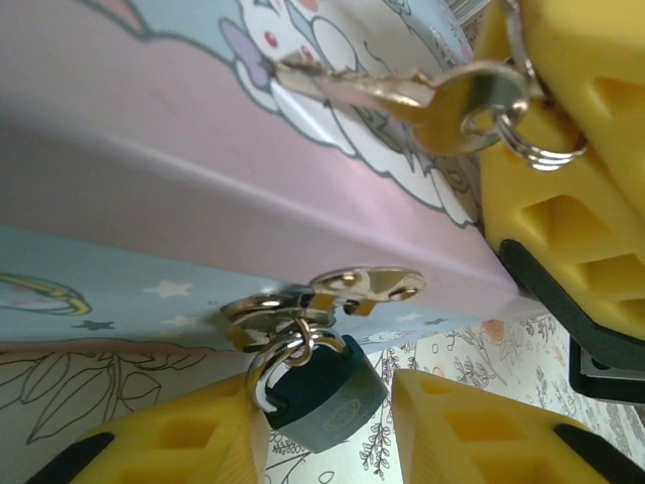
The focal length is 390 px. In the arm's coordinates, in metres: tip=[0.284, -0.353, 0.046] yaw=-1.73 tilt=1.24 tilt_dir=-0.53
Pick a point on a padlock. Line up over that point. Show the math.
Padlock: pixel (323, 388)
Where the gripper would land: (333, 386)
Error right in the picture ≈ -0.011 m
Error up in the picture ≈ -0.004 m
Picture right, in the arm's axes = (cos(yaw), sin(yaw)) = (cos(-1.73), sin(-1.73)) = (-0.159, -0.987)
Picture up, in the arm's axes = (-sin(yaw), cos(yaw)) = (0.987, -0.159)
Move = error right × picture right + error up × picture up = -0.011 × (-0.159, -0.987) + (-0.004) × (0.987, -0.159) = (-0.002, 0.011) m
New position = tip + move = (0.284, -0.353) + (-0.002, 0.011) = (0.282, -0.342) m
Distance to move = √((-0.002)² + 0.011²) = 0.011 m
Lined up before the move (within 0.02 m)? 0.011 < 0.02, so yes
